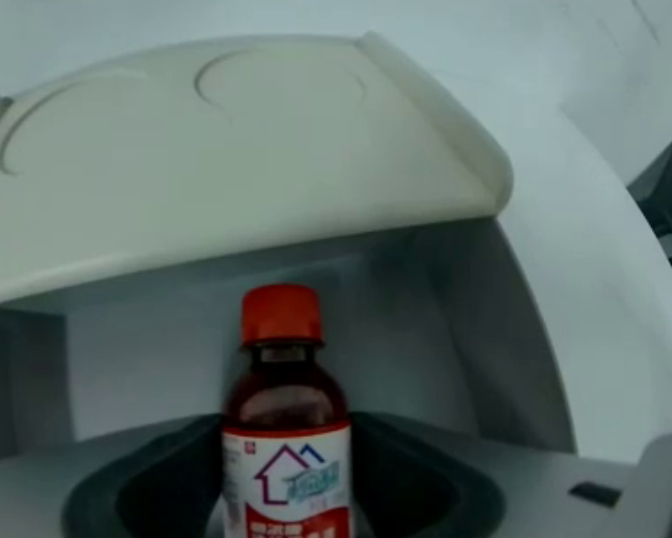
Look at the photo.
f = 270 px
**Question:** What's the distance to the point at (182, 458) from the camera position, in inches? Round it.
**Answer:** Around 2in.

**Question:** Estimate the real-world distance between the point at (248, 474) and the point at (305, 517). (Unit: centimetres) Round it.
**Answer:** Just about 2cm.

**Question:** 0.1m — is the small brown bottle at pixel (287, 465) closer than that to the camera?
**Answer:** Yes

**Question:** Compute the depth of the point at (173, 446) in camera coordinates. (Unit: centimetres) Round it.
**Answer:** It's about 5cm away.

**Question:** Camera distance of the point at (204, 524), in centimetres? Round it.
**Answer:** Roughly 6cm.

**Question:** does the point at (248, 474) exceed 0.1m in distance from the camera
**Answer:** No

